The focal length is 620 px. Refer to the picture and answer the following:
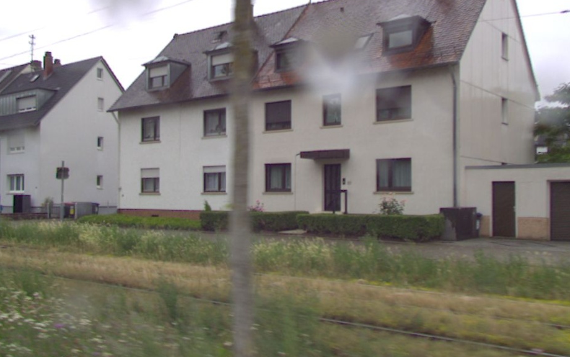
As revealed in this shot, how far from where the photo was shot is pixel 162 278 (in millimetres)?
11166

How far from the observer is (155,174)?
33.3m

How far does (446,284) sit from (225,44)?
866 cm

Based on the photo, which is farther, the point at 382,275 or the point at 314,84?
the point at 314,84

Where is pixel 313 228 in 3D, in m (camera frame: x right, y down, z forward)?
(1.04, 1.82, 23.17)

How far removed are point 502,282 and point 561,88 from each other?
24422 mm

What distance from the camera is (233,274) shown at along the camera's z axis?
1201 cm

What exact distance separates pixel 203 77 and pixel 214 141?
390 centimetres

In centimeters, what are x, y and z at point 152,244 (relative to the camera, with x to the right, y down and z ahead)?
(-351, 170, 1604)

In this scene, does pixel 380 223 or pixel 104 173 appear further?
pixel 104 173

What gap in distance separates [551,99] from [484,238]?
38.2ft

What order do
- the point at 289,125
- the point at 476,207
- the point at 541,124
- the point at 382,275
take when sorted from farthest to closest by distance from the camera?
the point at 541,124 → the point at 289,125 → the point at 476,207 → the point at 382,275

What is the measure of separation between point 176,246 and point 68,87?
99.7 feet

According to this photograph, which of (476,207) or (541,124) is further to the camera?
(541,124)

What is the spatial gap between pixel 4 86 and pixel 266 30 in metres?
52.3

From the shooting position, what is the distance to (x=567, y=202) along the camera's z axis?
22.0 meters

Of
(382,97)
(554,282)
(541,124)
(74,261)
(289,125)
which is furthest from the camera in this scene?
(541,124)

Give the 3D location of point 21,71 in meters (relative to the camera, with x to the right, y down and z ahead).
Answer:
(-22.26, -8.77, 50.62)

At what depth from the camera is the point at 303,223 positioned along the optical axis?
76.7ft

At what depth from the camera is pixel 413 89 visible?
2450cm

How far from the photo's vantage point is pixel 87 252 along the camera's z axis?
1669 cm

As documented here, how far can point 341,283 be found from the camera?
1081 cm

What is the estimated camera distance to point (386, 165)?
25.5m
